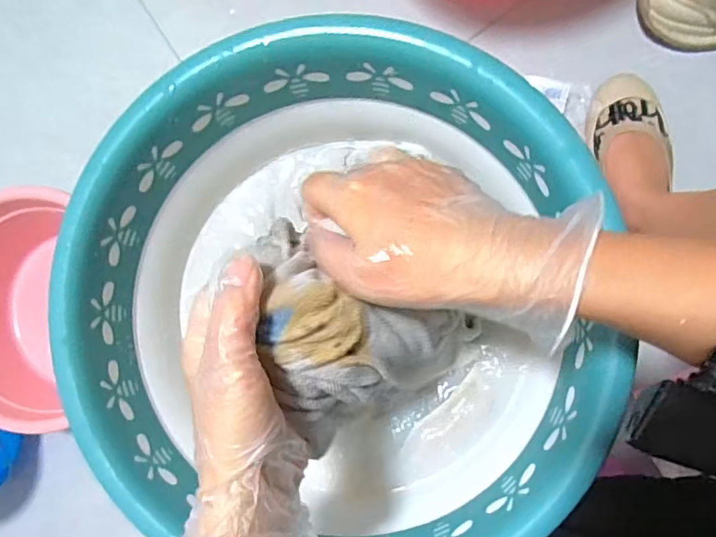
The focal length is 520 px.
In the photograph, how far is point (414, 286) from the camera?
0.254 meters

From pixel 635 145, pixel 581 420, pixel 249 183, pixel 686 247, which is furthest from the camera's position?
pixel 635 145

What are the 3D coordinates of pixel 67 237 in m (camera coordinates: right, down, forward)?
(-0.196, -0.018, 0.361)

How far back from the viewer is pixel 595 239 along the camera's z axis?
225 millimetres

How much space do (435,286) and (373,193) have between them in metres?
0.058

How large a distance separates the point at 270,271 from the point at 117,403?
19.6 centimetres

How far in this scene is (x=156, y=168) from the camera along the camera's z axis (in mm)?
389

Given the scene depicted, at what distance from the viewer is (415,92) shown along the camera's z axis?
36.8 centimetres

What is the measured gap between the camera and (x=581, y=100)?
27.20 inches

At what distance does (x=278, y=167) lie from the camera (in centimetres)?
45.2

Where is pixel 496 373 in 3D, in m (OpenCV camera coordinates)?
(0.109, 0.084, 0.399)

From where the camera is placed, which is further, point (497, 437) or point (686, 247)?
point (497, 437)

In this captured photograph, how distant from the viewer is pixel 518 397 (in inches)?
15.30

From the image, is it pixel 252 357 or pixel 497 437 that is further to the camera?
pixel 497 437

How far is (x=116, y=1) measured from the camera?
0.832 metres

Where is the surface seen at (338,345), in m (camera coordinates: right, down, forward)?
(-0.010, 0.041, 0.263)

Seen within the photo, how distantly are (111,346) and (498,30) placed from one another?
65.6 centimetres

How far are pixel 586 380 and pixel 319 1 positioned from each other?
0.656 meters

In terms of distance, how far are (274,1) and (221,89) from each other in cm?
48.7

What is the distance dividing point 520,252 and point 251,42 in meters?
0.224

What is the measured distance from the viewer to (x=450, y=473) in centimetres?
39.5

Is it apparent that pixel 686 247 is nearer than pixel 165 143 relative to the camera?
Yes

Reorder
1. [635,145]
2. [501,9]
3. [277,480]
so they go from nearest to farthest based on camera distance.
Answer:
[277,480]
[635,145]
[501,9]
